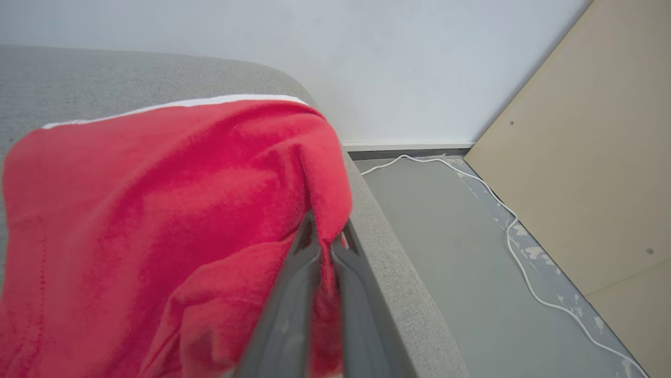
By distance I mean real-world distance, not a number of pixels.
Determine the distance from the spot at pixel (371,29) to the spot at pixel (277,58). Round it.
20 centimeters.
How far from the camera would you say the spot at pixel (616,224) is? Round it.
54 centimeters.
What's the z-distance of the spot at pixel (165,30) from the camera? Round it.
40 centimeters.
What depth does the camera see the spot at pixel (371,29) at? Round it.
51 centimeters.
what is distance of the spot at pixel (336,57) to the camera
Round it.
54 centimeters.
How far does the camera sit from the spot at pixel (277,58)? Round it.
51 centimeters.
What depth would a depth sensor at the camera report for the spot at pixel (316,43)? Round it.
52 centimeters.
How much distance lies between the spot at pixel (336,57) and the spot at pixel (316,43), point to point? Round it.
5 centimeters.
